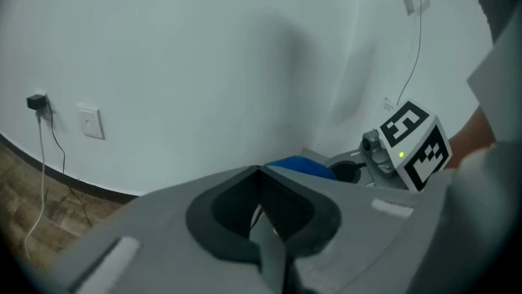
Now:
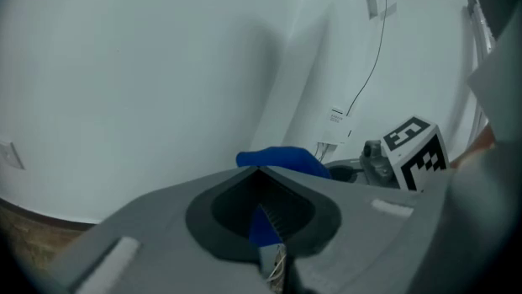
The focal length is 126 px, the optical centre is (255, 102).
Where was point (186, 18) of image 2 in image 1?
[296, 23]
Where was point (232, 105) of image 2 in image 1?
[318, 88]
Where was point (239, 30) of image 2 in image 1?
[324, 33]
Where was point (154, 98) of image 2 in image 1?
[274, 77]
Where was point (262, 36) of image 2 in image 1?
[336, 37]
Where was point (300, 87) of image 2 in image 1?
[365, 74]
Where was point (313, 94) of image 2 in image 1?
[372, 83]
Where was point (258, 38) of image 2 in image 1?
[334, 38]
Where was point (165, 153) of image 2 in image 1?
[271, 124]
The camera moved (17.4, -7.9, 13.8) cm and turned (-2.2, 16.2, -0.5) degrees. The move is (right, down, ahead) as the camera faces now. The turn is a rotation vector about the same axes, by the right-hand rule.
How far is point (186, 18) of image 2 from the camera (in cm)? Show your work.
Match in image 1: (296, 23)
Lens distortion: too large to triangulate
Estimated depth ≈ 21.7 cm
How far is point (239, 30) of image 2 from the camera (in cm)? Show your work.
Match in image 1: (324, 33)
Lens distortion: too large to triangulate
Estimated depth ≈ 29.9 cm
